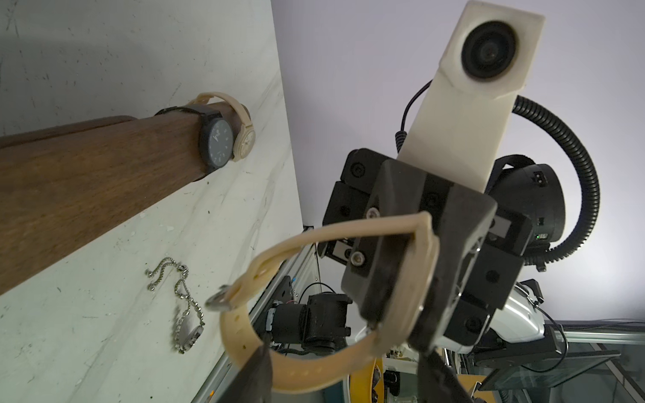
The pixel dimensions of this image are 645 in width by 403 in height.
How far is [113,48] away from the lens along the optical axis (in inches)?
10.54

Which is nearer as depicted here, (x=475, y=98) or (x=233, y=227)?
(x=475, y=98)

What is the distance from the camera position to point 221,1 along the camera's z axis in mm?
430

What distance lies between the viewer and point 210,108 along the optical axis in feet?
0.829

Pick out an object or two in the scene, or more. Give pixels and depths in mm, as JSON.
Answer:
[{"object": "counter", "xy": [78, 367], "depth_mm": 232}, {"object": "stand", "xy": [57, 194], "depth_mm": 143}, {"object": "pale watch", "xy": [245, 140], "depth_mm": 293}, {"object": "black watch", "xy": [215, 140], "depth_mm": 250}]

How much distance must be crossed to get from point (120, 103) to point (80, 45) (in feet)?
0.151

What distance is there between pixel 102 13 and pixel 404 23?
1.815 ft

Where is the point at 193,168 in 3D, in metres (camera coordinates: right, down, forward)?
(-0.101, -0.025, 0.240)

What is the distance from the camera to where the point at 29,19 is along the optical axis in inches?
8.32

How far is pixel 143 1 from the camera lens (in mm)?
300

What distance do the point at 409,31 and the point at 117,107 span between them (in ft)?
1.886

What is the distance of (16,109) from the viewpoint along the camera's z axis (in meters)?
0.203

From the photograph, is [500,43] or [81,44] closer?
[500,43]

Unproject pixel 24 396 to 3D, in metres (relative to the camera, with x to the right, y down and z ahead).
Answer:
(-0.188, 0.116, 0.202)

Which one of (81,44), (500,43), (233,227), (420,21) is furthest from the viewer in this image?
(420,21)

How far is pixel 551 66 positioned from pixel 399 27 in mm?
331

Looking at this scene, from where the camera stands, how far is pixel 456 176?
14.9 cm

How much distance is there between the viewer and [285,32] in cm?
67.7
